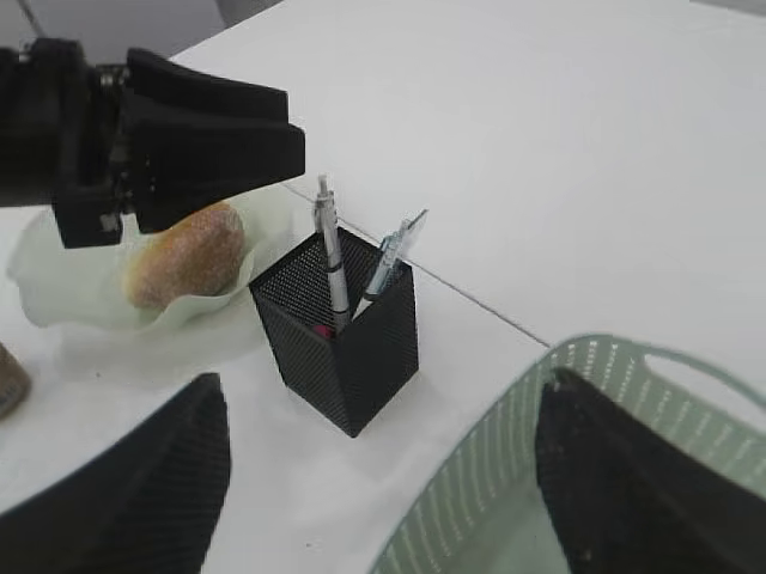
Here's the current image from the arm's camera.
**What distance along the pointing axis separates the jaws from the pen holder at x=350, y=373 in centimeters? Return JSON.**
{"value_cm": 18.8}

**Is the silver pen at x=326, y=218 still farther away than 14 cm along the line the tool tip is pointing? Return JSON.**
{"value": true}

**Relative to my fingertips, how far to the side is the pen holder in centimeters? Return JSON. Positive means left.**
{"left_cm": 1.4}

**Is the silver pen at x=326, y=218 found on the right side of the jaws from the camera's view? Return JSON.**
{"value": false}

